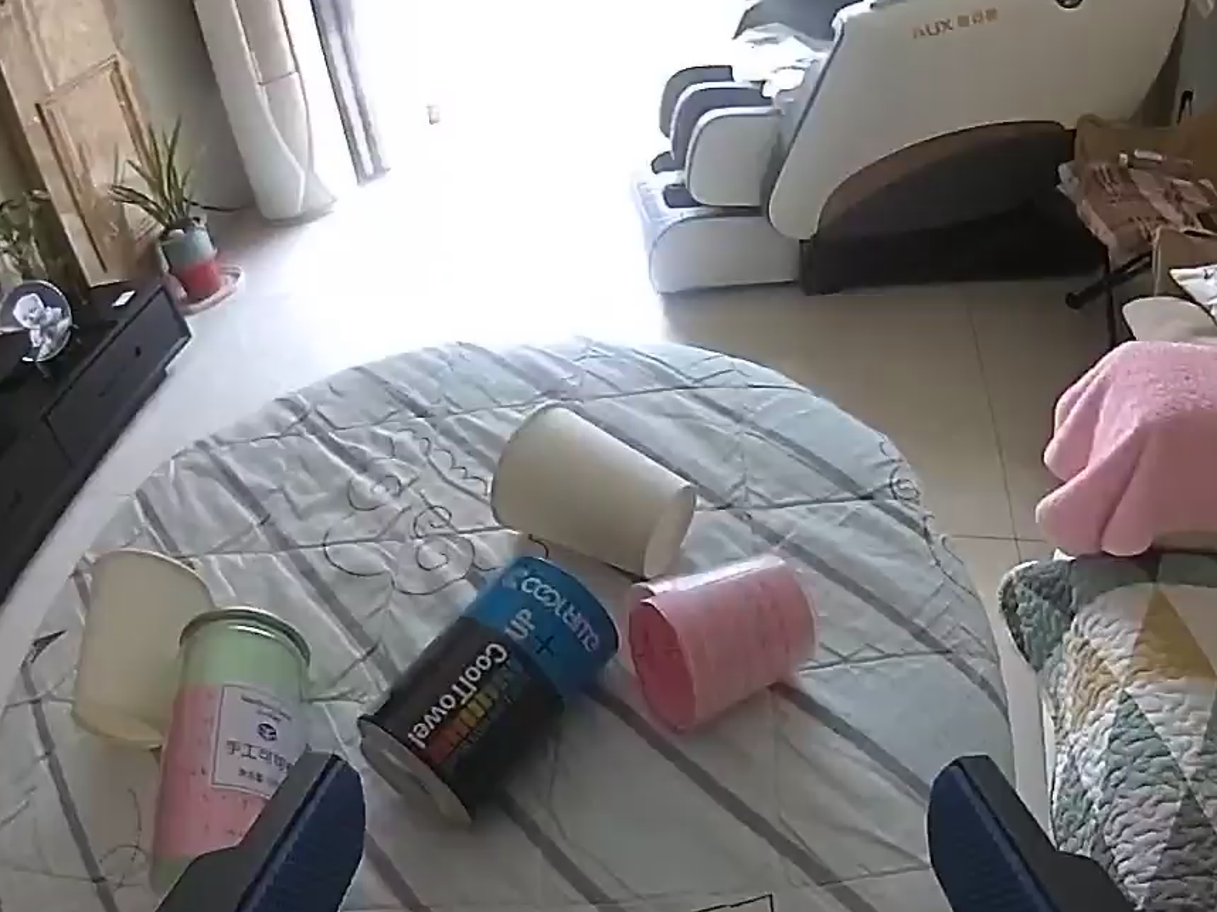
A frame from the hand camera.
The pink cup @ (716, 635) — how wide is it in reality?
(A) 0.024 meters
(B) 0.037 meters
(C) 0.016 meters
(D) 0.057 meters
D
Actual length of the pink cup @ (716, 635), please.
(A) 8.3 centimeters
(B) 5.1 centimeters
A
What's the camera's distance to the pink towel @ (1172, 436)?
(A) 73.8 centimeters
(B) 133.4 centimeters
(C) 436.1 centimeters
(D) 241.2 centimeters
A
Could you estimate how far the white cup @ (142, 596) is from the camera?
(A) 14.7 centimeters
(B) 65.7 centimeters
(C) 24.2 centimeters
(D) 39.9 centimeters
D
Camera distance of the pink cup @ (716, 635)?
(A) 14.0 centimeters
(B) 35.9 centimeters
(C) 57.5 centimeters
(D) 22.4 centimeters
B
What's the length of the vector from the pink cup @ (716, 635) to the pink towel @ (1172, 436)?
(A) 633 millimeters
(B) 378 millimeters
A
